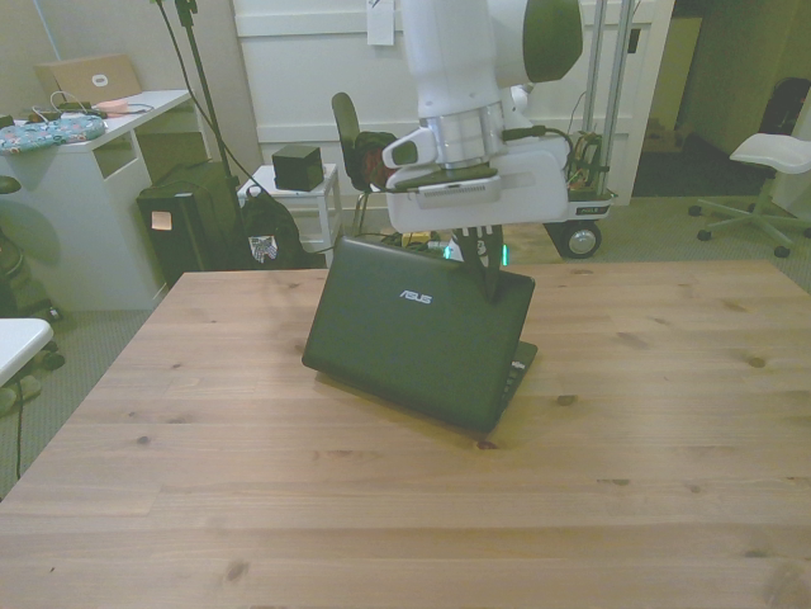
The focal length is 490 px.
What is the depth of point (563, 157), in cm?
49.3
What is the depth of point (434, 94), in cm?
47.0
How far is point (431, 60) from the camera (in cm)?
45.3
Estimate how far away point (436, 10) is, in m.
0.433
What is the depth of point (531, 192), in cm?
50.4
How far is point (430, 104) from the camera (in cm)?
47.6
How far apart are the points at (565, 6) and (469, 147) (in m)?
0.166
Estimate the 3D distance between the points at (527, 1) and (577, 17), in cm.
5.1
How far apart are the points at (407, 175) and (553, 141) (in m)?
0.152
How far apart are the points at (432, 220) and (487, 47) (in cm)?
17.9
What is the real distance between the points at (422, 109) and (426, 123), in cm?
1.4
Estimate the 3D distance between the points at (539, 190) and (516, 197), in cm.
2.4
